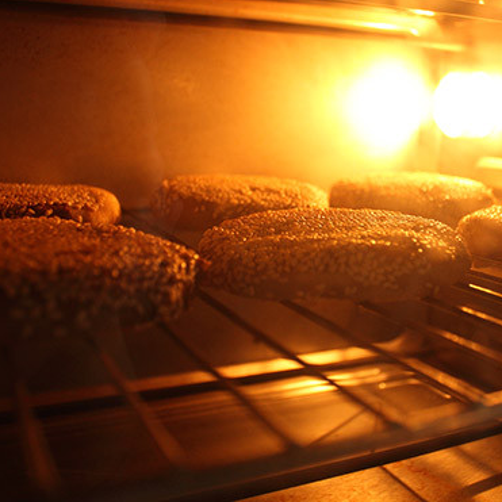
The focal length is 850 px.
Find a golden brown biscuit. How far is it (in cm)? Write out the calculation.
Location: (332, 255)
Endpoints: (202, 255), (467, 255)
Size in the image = 467 - 202 = 265 px
Actual size ~ 9.5 cm
Distance = focal length * actual size / size in the image = 850 * 9.5 / 265 = 30.5 cm
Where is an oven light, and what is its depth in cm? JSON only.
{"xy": [476, 104], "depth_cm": 43.3}
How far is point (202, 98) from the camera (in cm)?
39.2
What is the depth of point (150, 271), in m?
0.27
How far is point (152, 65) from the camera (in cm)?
37.8
